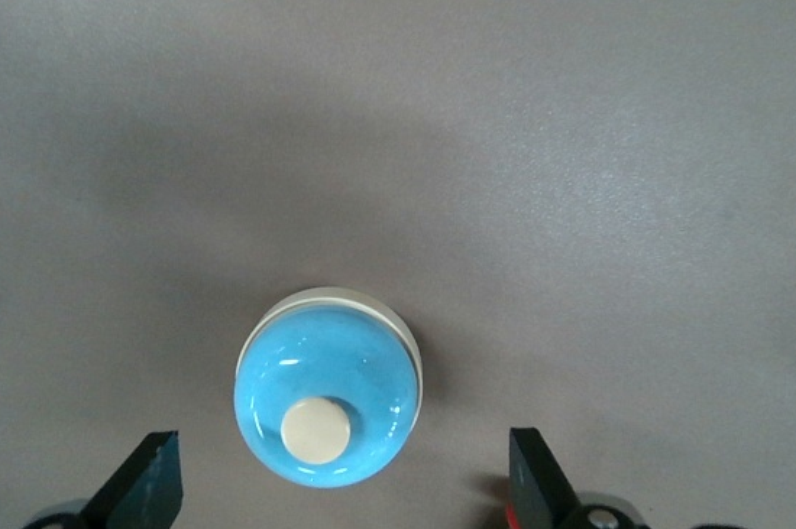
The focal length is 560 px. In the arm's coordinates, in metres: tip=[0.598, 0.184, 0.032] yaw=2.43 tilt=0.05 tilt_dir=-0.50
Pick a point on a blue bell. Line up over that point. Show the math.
Blue bell: pixel (329, 386)
Where the gripper would land: (344, 439)
Gap right in the picture ≈ -0.003 m
Gap up in the picture ≈ 0.019 m
Picture right, in the arm's axes = (cos(yaw), sin(yaw)) = (cos(2.43), sin(2.43)) = (-0.757, 0.653)
Picture up, in the arm's axes = (-sin(yaw), cos(yaw)) = (-0.653, -0.757)
Move = gap right × picture right + gap up × picture up = -0.003 × (-0.757, 0.653) + 0.019 × (-0.653, -0.757) = (-0.010, -0.016) m
Goal = tip + move = (0.598, 0.184) + (-0.010, -0.016) = (0.588, 0.168) m
Length of the move = √((-0.010)² + (-0.016)²) = 0.019 m
Lined up before the move (within 0.02 m)? 0.019 < 0.02, so yes
